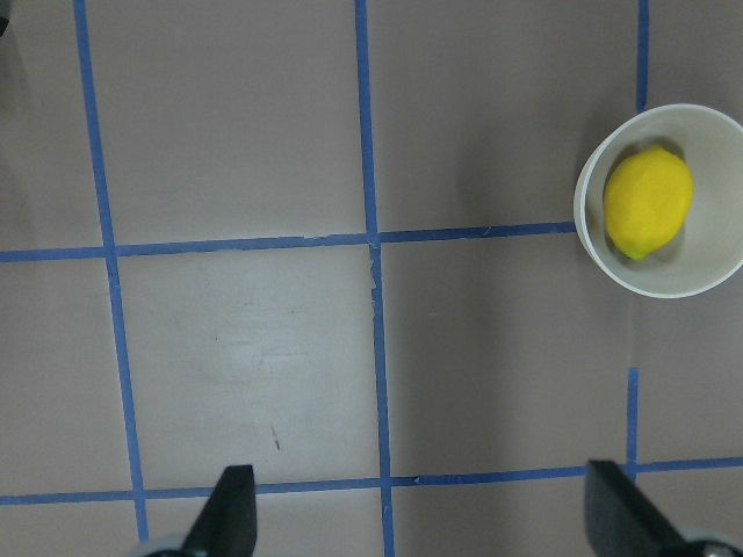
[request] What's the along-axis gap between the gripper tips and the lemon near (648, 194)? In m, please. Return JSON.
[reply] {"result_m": 0.280}
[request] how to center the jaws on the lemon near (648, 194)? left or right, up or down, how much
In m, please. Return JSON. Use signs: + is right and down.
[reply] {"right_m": 0.202, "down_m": -0.095}
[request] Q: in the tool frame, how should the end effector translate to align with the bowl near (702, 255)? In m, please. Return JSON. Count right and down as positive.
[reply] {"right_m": 0.262, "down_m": -0.045}
